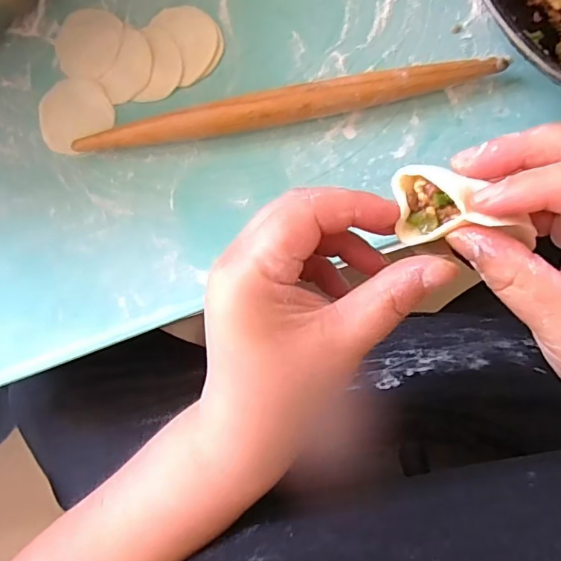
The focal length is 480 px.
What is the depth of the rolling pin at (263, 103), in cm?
36.7
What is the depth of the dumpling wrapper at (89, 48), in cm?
39.8
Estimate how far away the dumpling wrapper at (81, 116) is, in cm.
39.6
